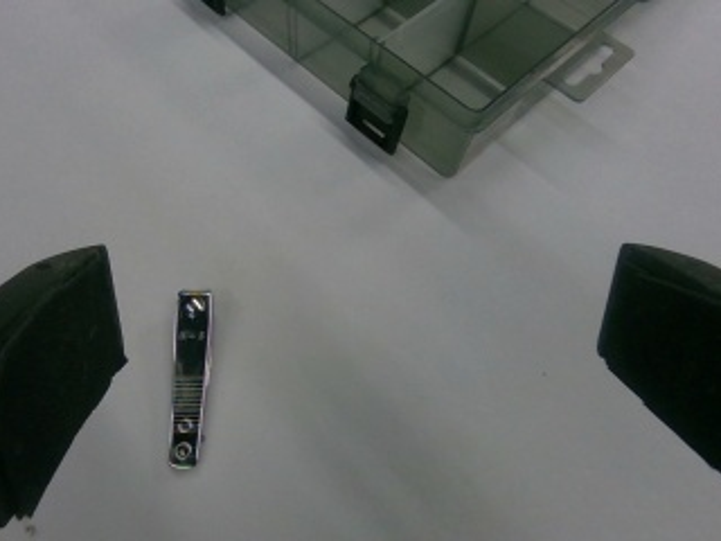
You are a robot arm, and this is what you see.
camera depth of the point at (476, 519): 155 millimetres
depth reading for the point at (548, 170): 219 millimetres
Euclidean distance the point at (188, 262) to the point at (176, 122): 71 millimetres
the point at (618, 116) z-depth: 238 millimetres
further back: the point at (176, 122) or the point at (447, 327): The point at (176, 122)
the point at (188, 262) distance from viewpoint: 182 millimetres
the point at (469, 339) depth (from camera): 180 millimetres
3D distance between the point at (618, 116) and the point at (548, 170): 52 millimetres
